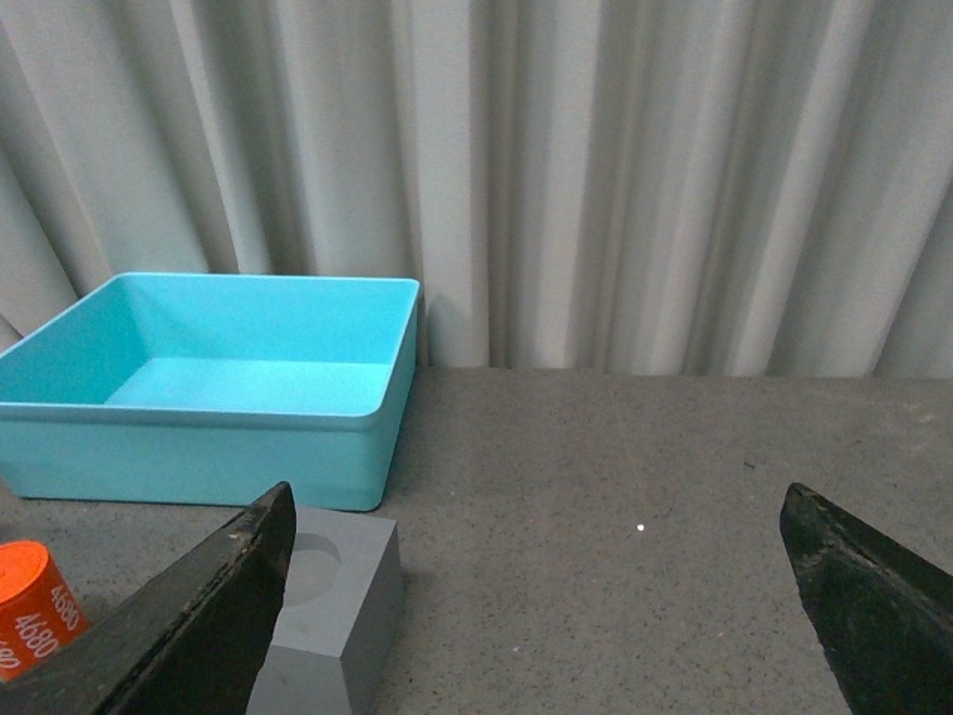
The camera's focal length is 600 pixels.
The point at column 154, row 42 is thirty-two centimetres above the table.
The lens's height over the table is thirty-four centimetres.
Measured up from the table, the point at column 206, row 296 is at eight centimetres.
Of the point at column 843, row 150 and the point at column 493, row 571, the point at column 843, row 150 is higher.
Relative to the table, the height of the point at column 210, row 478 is three centimetres.
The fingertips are twenty-seven centimetres off the table.
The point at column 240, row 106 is twenty-six centimetres above the table.
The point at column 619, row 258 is eleven centimetres above the table.
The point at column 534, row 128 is twenty-five centimetres above the table.
